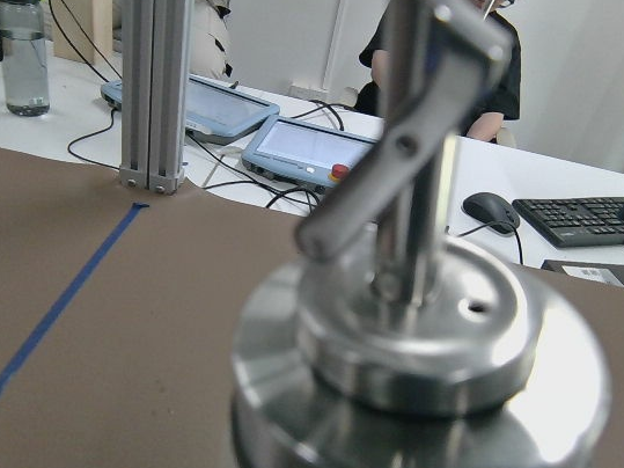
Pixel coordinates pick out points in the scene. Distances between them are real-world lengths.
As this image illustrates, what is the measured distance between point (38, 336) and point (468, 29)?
1.388ft

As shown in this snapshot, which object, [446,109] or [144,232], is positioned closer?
[446,109]

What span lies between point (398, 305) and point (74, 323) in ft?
1.260

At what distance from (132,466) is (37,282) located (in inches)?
8.19

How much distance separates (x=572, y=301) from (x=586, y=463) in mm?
546

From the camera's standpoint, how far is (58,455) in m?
0.351

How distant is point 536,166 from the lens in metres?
1.221

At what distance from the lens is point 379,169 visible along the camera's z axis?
0.118m

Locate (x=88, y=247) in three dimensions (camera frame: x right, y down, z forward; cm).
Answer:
(-21.8, 1.3, 53.0)

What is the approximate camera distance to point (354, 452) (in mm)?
118

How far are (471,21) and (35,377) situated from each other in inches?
15.76

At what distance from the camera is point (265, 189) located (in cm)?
89.5

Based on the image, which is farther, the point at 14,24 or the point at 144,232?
the point at 14,24

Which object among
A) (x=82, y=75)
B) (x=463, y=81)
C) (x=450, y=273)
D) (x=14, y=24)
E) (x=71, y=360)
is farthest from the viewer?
(x=82, y=75)

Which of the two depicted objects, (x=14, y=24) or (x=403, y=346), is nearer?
(x=403, y=346)

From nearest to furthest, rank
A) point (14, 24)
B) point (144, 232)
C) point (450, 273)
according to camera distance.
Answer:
point (450, 273), point (144, 232), point (14, 24)

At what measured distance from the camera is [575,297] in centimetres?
62.1

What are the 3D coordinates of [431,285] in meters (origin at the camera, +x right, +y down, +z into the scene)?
(0.031, 0.013, 0.137)

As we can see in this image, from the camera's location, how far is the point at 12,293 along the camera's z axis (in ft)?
1.515

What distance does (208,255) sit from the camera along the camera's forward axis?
1.821 feet

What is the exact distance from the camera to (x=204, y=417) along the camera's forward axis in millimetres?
395

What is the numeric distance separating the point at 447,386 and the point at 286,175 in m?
0.802

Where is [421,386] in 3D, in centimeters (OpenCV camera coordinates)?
(2.5, 3.4, 11.9)
